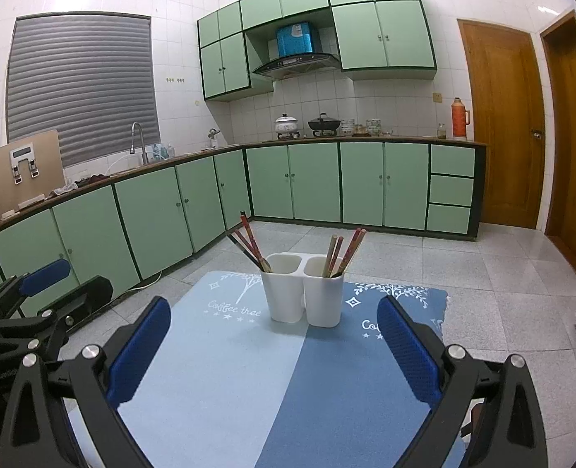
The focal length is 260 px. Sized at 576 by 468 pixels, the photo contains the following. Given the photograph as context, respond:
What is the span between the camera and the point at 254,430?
10.68 inches

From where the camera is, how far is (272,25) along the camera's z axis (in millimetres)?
1811

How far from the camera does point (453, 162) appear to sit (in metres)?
1.543

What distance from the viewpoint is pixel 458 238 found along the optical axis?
1741 mm

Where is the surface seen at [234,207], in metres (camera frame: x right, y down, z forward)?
(-0.497, -0.248, 2.335)

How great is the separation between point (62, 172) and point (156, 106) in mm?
1206

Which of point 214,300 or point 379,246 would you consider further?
point 379,246

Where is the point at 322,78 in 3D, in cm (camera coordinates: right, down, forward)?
(37.2, -157.7, 221.7)

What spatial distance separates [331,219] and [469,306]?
1411 mm

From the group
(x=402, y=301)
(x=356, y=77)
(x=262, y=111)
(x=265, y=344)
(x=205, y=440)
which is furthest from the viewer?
(x=262, y=111)

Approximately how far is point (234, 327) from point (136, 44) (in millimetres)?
2534

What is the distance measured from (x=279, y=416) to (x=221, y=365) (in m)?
0.145

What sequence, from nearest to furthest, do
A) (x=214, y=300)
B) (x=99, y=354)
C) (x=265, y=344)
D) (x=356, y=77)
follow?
(x=99, y=354) < (x=265, y=344) < (x=214, y=300) < (x=356, y=77)

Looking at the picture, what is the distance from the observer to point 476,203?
5.122 feet

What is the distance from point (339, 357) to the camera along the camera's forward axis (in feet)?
1.283

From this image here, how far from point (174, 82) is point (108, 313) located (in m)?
2.189

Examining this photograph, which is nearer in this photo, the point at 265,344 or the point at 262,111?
the point at 265,344

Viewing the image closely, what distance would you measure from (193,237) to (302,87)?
186.4 centimetres

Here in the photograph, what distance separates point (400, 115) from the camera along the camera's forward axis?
6.687ft

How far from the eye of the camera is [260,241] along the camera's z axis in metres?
2.131

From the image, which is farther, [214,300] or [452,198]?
[452,198]

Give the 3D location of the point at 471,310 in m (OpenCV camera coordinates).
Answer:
(0.986, 0.412, 1.044)

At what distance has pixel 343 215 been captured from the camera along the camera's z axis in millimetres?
2166
